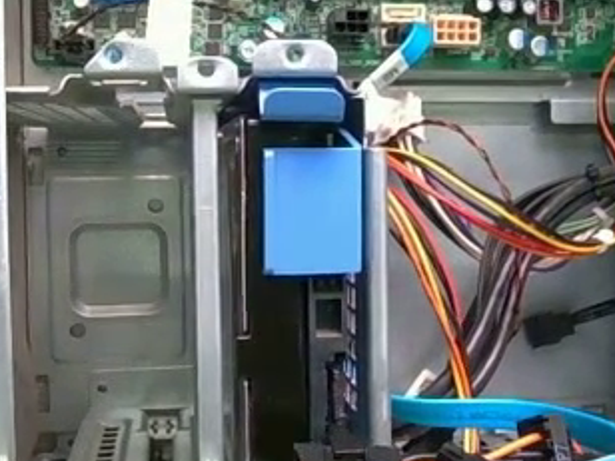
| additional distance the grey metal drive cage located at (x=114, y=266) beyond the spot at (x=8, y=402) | 6 inches. |
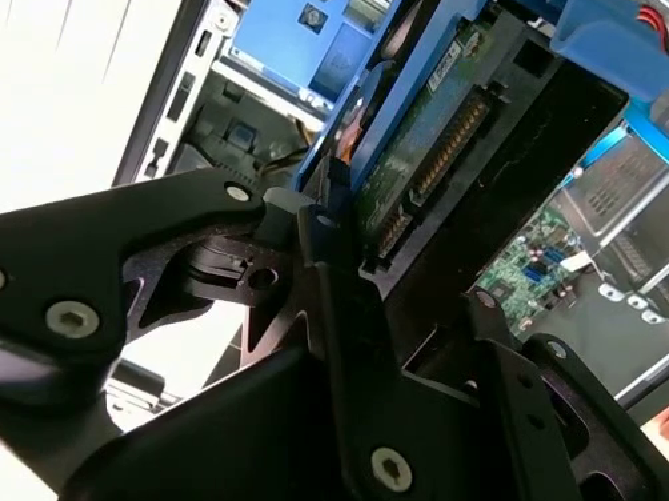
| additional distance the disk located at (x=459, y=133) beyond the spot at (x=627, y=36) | 1 inch. |
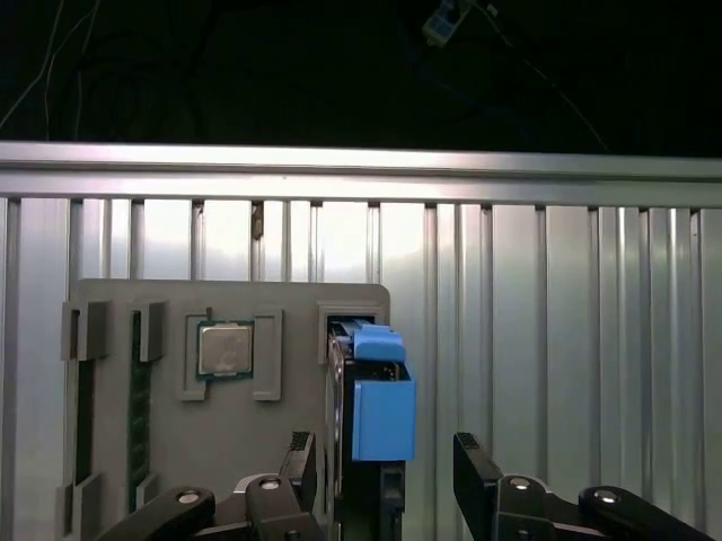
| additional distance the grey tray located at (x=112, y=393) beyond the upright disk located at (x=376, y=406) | 6 inches. |
